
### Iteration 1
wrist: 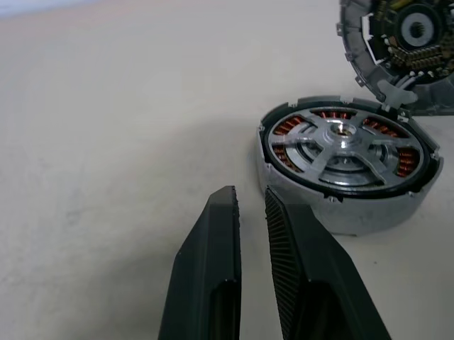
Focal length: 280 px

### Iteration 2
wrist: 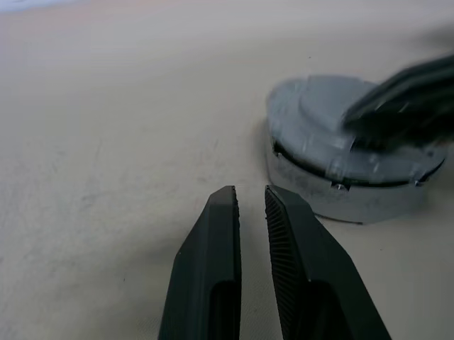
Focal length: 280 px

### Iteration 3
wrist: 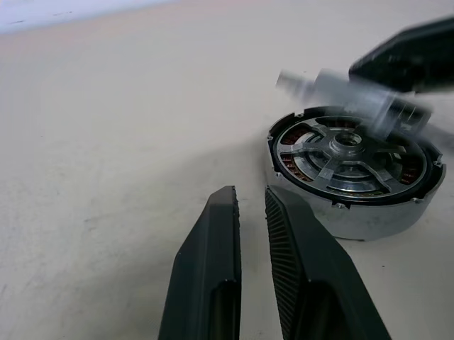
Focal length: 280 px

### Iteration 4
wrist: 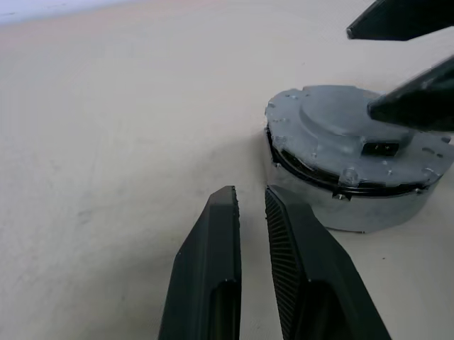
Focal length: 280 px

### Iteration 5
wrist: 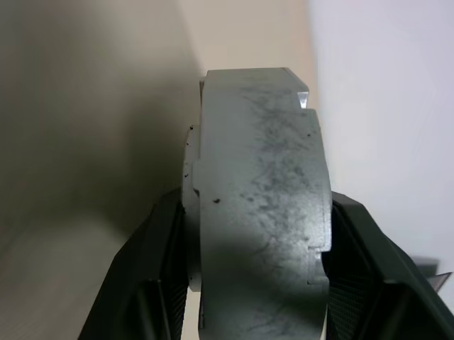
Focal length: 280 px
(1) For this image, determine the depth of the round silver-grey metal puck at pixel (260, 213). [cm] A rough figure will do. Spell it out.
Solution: Six centimetres
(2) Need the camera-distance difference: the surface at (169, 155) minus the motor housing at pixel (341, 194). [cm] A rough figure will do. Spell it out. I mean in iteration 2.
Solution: Six centimetres
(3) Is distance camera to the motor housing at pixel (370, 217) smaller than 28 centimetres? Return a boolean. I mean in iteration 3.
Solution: True
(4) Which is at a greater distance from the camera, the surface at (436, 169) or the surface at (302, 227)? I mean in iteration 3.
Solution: The surface at (436, 169)
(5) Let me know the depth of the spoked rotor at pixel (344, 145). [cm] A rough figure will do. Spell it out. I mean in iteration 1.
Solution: Fourteen centimetres
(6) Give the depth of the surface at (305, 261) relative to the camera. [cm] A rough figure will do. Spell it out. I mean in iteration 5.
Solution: Six centimetres
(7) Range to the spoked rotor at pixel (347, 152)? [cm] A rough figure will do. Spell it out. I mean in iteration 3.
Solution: Fifteen centimetres
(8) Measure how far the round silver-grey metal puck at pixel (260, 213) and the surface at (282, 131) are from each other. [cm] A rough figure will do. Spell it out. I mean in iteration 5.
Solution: Two centimetres
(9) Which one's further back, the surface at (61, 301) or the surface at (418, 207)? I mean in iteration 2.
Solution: The surface at (418, 207)
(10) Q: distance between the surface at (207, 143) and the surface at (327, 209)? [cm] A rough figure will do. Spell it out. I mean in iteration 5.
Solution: Three centimetres
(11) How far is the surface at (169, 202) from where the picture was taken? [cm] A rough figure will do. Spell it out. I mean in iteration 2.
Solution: Fifteen centimetres
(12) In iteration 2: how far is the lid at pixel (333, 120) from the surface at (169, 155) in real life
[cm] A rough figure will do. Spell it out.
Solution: Ten centimetres
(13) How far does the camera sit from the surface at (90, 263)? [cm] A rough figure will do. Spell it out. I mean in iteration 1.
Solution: Thirteen centimetres
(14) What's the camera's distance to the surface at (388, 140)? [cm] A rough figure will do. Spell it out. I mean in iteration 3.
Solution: Fifteen centimetres
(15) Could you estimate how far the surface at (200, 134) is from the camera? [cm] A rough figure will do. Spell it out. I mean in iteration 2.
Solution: Nineteen centimetres
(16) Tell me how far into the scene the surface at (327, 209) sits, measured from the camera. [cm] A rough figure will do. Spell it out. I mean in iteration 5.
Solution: Six centimetres
